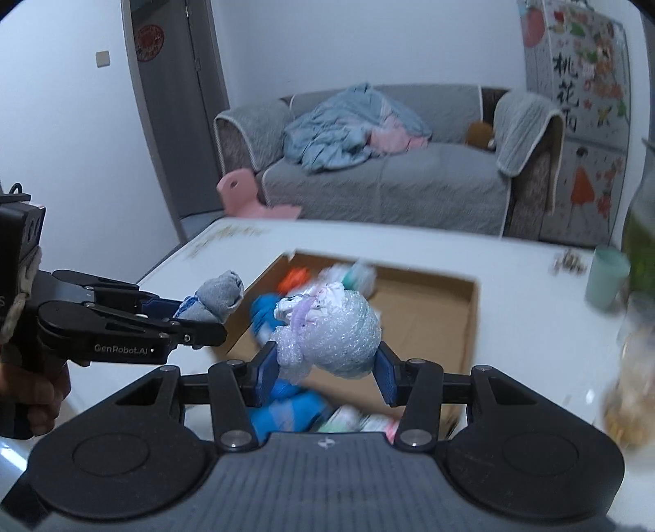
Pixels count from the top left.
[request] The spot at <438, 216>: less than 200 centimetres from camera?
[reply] Yes
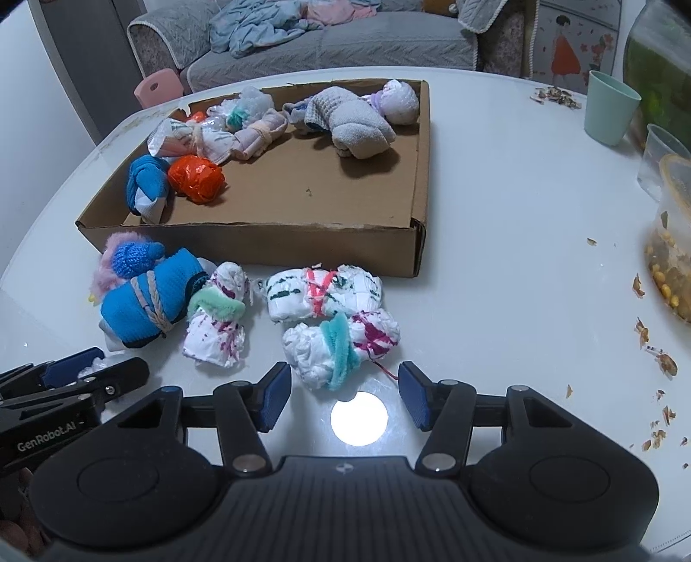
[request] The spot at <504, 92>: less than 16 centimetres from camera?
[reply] No
